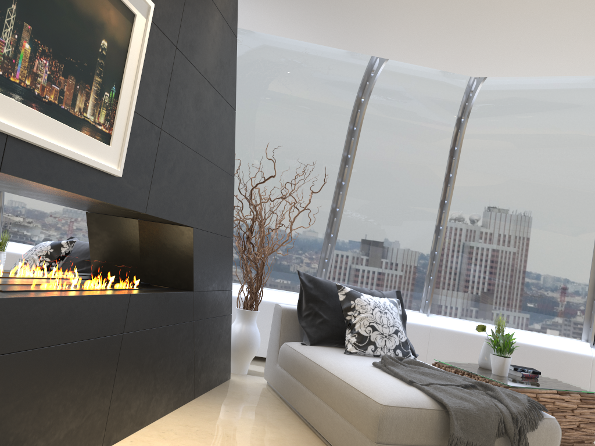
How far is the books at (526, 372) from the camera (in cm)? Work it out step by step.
Endpoints: (509, 369), (540, 374)
Physical size ≈ 26.7 cm
Size in pixels = √((540 - 509)² + (374 - 369)²) = 31 px
Focal length ≈ 520 px
Distance = focal length × physical size / size in pixels = 520 × 26.7 / 31 = 447.9 cm
